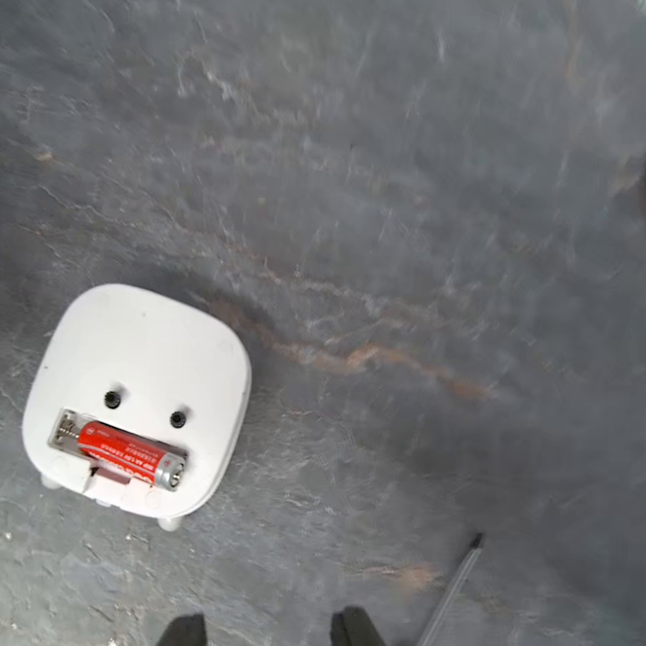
Query: Could you tell me how far apart the alarm near [136, 347] and the red-orange battery near [126, 452] really are in metres?
Result: 0.043
Query: Not the length, the width: how wide is the alarm in metres?
Result: 0.091
